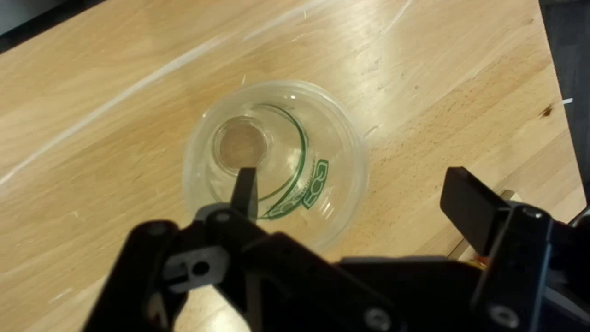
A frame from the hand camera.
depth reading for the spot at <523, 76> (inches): 14.2
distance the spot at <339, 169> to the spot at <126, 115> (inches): 7.0
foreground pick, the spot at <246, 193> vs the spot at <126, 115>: spot at <246, 193>
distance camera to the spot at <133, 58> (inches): 9.6
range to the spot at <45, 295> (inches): 9.7
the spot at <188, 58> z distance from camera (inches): 10.1
